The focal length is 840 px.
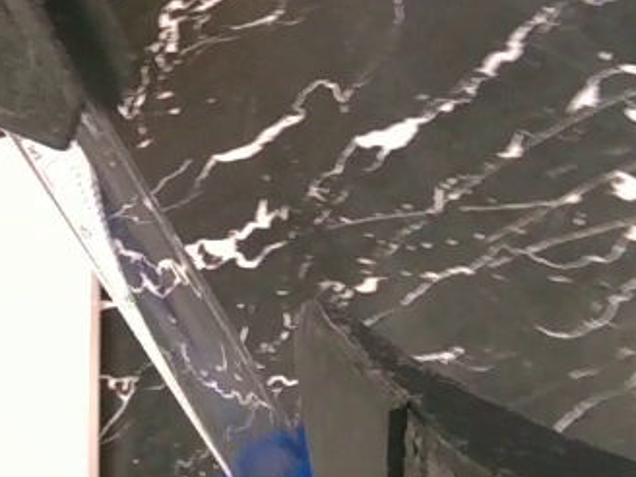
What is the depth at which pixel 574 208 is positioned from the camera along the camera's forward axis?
0.359 metres

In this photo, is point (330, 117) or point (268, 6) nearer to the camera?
point (330, 117)

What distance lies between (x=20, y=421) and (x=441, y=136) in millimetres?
260

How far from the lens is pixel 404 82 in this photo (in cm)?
39.7

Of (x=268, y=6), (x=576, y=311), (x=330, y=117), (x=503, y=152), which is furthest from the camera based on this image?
(x=268, y=6)

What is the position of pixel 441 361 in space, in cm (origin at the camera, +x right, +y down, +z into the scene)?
(4.9, 5.1, 36.5)

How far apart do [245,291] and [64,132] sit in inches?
9.98

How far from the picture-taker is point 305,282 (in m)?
0.395

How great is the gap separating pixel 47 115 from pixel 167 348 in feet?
0.188

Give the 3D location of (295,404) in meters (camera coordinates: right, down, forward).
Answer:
(-0.011, 0.074, 0.383)

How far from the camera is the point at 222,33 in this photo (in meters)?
0.441

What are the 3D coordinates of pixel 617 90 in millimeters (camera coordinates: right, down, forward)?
(116, -59, 363)

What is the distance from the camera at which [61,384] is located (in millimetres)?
428

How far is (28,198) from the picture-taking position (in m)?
0.459

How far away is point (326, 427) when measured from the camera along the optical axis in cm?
12.7

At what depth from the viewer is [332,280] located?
0.389m

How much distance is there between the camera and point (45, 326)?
0.439 meters

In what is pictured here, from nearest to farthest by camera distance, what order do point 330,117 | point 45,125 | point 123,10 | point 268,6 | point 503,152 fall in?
point 45,125, point 503,152, point 330,117, point 268,6, point 123,10

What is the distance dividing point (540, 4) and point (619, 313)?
0.134m

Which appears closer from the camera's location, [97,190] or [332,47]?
[97,190]

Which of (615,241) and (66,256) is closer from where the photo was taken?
(615,241)

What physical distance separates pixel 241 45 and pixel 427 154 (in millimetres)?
117

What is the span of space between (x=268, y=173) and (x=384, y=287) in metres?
0.081
